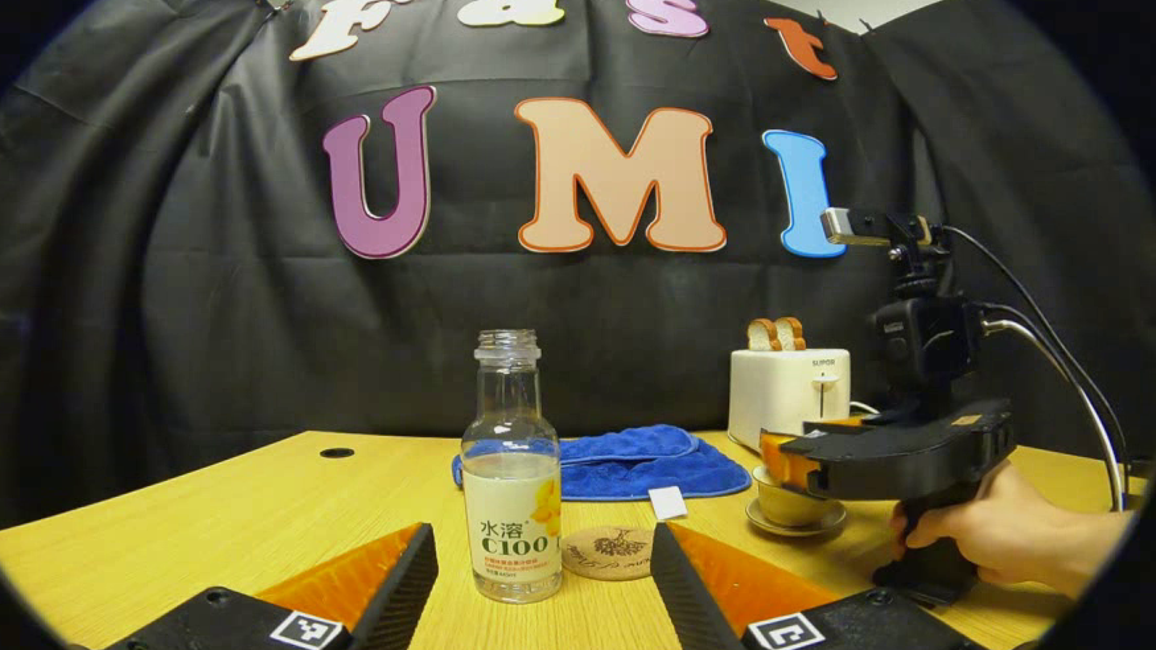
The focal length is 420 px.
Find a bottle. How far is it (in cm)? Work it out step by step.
Pixel: (510, 443)
Edge pixels: (463, 467), (559, 465)
Span in the image = √((559 - 463)² + (467 - 465)²) = 96 px
Actual span ≈ 5.3 cm
Distance = focal length · actual span / span in the image = 420 · 5.3 / 96 = 23.2 cm
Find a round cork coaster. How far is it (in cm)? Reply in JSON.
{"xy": [604, 552], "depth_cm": 28.9}
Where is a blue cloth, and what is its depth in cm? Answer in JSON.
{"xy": [621, 463], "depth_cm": 48.1}
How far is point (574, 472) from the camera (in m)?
0.464
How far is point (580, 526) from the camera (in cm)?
34.6
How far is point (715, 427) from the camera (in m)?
0.680
